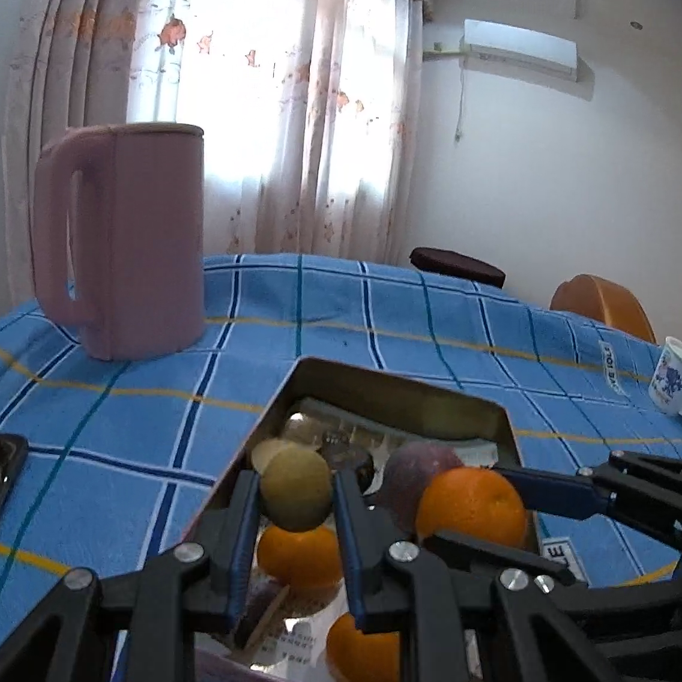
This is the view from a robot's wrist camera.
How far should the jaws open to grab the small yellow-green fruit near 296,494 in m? ~0.023 meters
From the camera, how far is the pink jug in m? ~0.263 meters
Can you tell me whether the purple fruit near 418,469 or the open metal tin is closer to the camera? The purple fruit
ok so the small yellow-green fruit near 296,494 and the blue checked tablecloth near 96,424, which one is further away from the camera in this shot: The blue checked tablecloth
